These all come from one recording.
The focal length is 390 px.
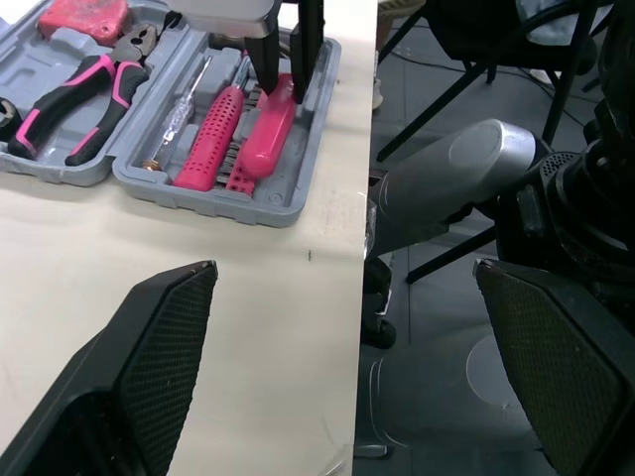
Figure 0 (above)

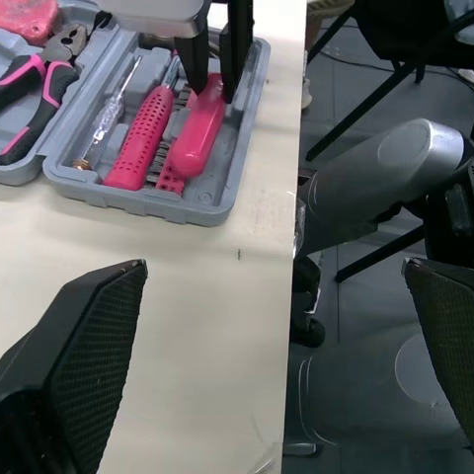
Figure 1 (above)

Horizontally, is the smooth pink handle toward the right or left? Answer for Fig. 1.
left

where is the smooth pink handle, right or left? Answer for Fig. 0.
left

